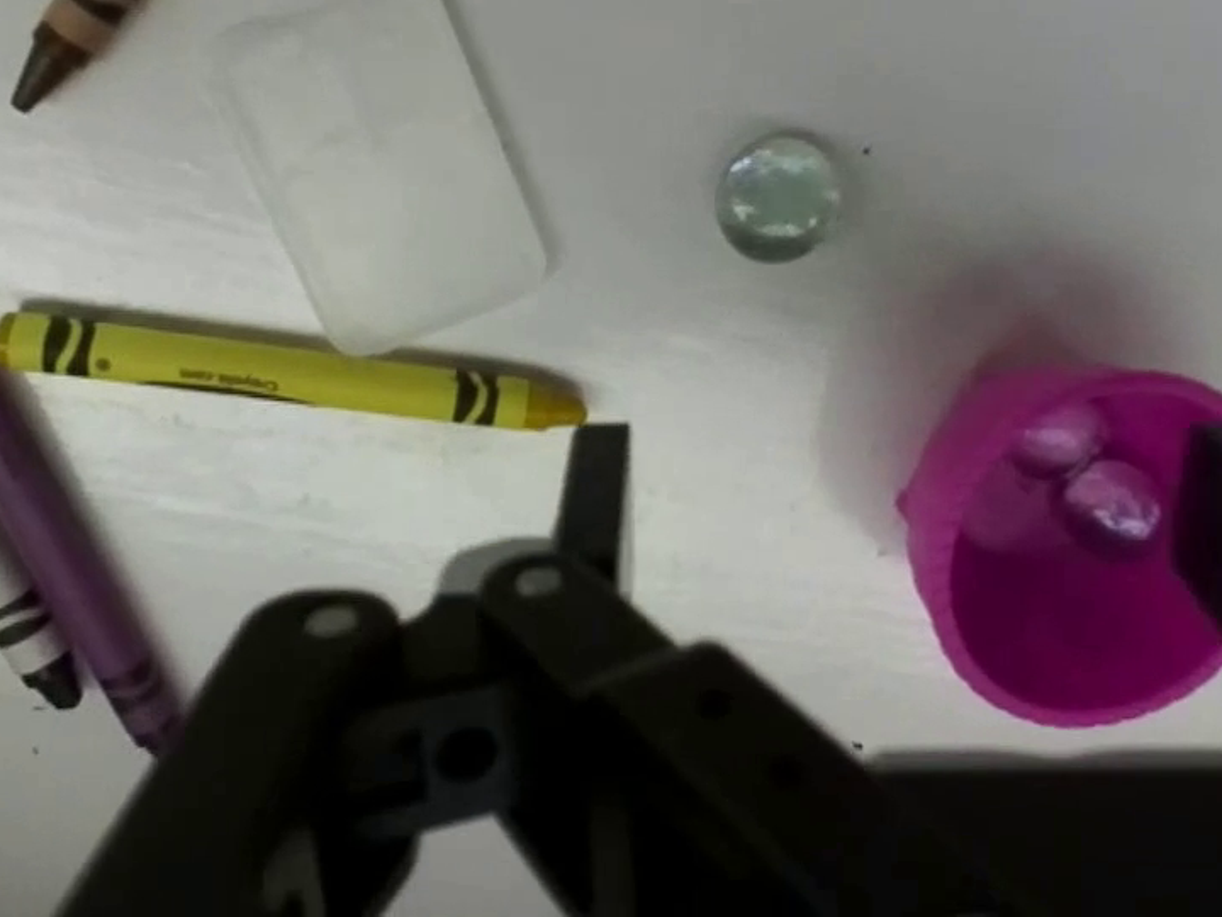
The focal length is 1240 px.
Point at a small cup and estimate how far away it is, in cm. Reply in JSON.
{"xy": [1039, 603], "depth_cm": 22.2}
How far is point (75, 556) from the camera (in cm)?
19.9
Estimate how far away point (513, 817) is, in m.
0.119
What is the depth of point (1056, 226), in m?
0.218
